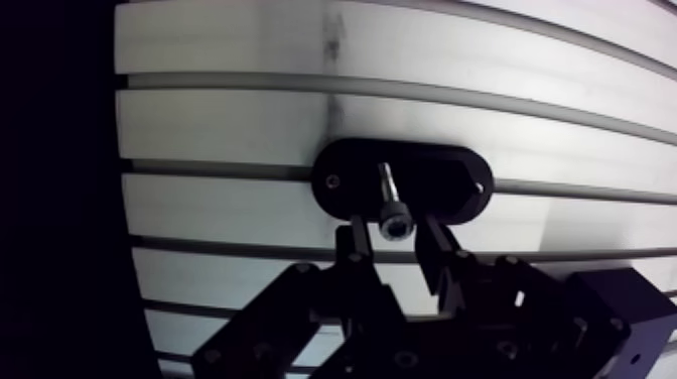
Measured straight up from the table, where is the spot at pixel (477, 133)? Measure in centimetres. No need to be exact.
Around 0 cm.

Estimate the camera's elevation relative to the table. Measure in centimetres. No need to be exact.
Around 20 cm.

